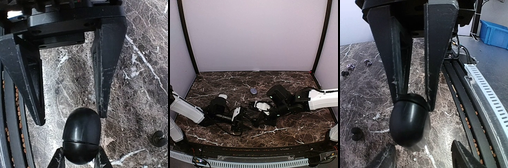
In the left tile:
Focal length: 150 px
<question>Could a parallel gripper set to 4 cm close around the black pebble-shaped charging case located at <81, 134>? Return a boolean.</question>
<answer>true</answer>
<question>Give the depth of the black pebble-shaped charging case located at <81, 134> relative to the camera.</question>
<answer>7.8 cm, roughly.</answer>
